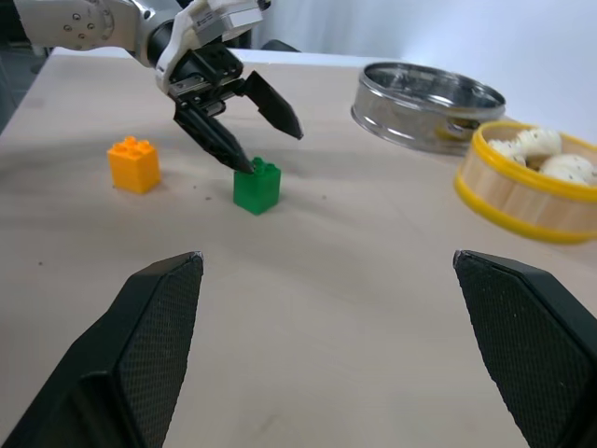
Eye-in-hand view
Which is farther from the spot the photo was taken from, the surface at (576, 175) or the surface at (141, 338)?
the surface at (576, 175)
How far is the surface at (581, 172) from where the picture was taken?
about 0.396 m
In this picture, how far from the camera is the surface at (149, 45)?
about 0.318 m
What's the z-distance of the surface at (193, 220) from the camera?
about 0.311 m
Compare the surface at (468, 117) with the surface at (555, 223): which one is closer to the camera?
the surface at (555, 223)
Please give distance of the surface at (576, 175) from the surface at (581, 172).
about 0.010 m
Based on this photo, what's the distance between the surface at (149, 45) and the surface at (141, 338)?
about 0.325 m
